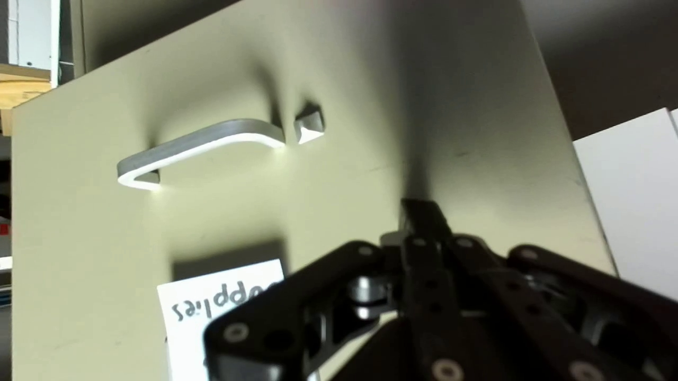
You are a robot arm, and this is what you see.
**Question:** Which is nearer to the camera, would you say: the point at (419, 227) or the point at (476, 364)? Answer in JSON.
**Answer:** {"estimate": "point at (476, 364)"}

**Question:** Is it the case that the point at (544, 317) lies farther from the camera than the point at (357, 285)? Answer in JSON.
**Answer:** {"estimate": false}

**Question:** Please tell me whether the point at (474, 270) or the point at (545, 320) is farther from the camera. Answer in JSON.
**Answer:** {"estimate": "point at (474, 270)"}

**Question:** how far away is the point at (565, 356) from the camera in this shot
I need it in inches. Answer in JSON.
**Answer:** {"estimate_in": 2.8}

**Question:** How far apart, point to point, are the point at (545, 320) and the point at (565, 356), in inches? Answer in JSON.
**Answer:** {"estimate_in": 0.5}

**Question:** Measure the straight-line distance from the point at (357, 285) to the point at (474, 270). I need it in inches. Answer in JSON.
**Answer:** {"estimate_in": 1.3}

